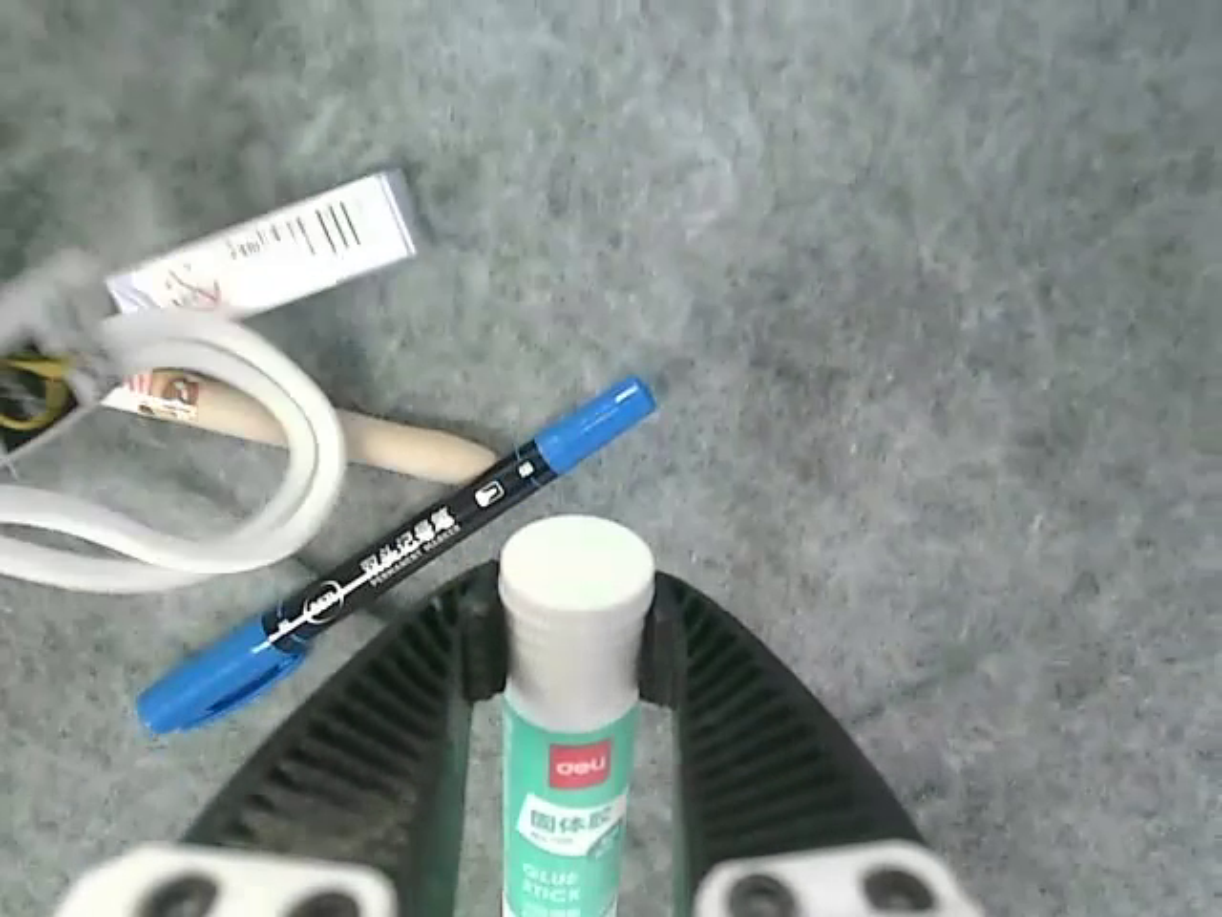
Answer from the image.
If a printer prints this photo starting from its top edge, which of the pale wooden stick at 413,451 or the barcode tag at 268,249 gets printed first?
the barcode tag

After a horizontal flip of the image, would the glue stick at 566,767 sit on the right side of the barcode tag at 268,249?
no

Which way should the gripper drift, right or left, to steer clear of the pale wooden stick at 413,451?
right

